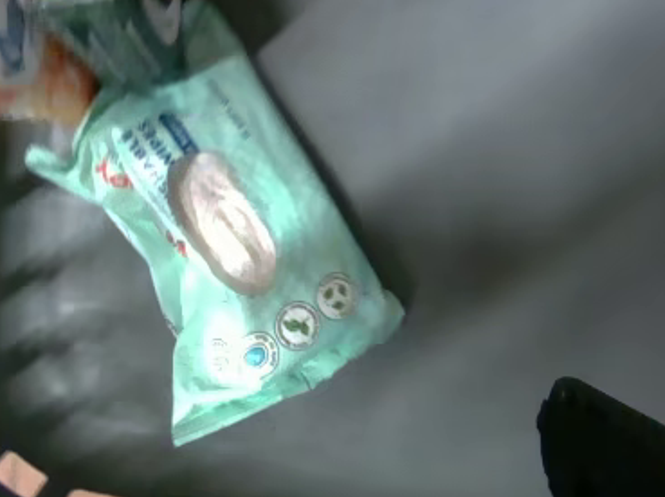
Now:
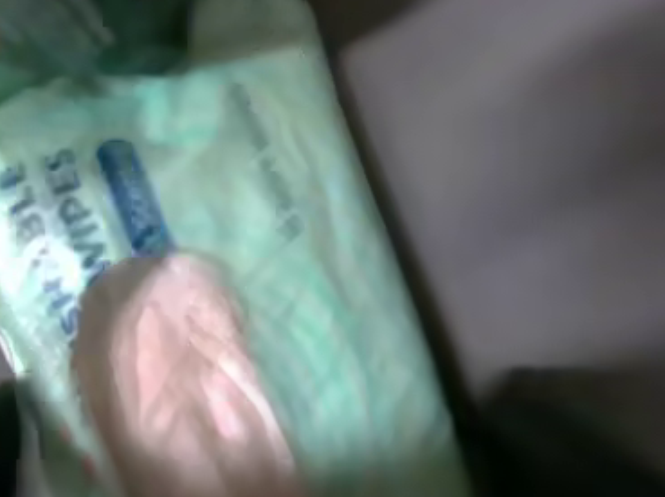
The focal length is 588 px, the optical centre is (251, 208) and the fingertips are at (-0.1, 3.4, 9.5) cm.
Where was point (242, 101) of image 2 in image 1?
[214, 85]
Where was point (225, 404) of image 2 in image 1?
[231, 212]
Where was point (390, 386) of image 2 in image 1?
[302, 195]
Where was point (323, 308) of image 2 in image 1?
[266, 166]
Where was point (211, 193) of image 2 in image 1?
[209, 126]
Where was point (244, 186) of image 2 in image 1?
[221, 121]
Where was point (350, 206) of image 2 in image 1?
[271, 122]
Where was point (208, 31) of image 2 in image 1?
[193, 57]
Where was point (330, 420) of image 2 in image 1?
[278, 212]
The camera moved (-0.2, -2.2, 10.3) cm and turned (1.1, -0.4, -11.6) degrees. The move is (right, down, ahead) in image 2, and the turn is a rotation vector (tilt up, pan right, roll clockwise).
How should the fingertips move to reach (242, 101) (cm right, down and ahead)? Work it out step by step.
Match in image 1: (214, 85)
Lens distortion: small
With the camera's turn undone = (214, 85) rotated by (-1.1, 0.4, 11.6) degrees = (242, 92)
Parallax in y = 92 - 101 = -9 px, too small to triangulate
Estimated depth ~ 8.0 cm
Right of the camera = (x - centre x) * depth / focal length = (242 - 251) * 8.0 / 588 = -0.1 cm
Down from the camera = (y - centre y) * depth / focal length = (101 - 208) * 8.0 / 588 = -1.5 cm
From the fingertips = (right, down, depth) - fingertips = (-0.1, -1.5, 8.0) - (-0.1, 3.4, 9.5) = (0.0, -4.9, -1.5) cm
Would closing now pinch that exact spot? no
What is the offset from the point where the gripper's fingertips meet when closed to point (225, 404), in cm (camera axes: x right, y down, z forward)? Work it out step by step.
Match in image 1: (231, 212)
Lens distortion: small
With the camera's turn undone = (231, 212) rotated by (-1.1, 0.4, 11.6) degrees = (234, 220)
Parallax in y = 220 - 404 = -184 px
Pixels from centre = 220 - 208 = 12 px
Depth = (focal length * move down - pixels from centre * move ahead) / parallax = (588 * (-2.2) - 12 * 10.3) / (-184) = (-1293.6 - 123.6) / (-184) = -1417.2 / (-184) = 7.7 cm
Right of the camera = (x - centre x) * depth / focal length = (225 - 251) * 7.7 / 588 = -0.3 cm
Down from the camera = (y - centre y) * depth / focal length = (404 - 208) * 7.7 / 588 = 2.6 cm
From the fingertips = (right, down, depth) - fingertips = (-0.3, 2.6, 7.7) - (-0.1, 3.4, 9.5) = (-0.2, -0.8, -1.8) cm
Would closing now pinch that exact spot? maybe
